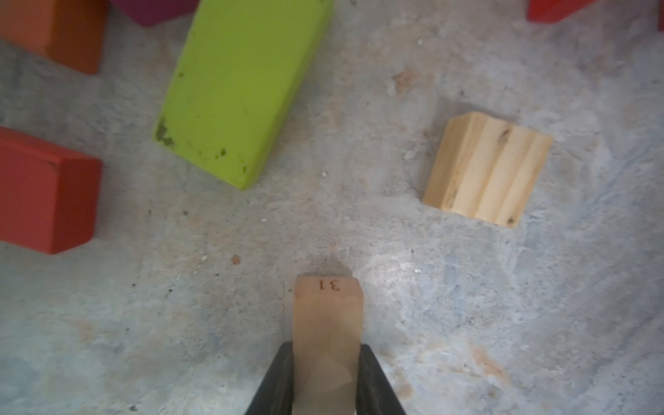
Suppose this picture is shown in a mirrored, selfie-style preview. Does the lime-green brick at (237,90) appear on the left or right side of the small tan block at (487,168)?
right
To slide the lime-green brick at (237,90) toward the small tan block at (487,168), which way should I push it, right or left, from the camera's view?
right
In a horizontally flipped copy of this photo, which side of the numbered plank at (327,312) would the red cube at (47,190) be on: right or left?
right
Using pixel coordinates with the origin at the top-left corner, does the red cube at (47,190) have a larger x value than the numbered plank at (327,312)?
no
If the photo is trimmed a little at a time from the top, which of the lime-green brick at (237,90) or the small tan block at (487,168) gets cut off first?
the lime-green brick
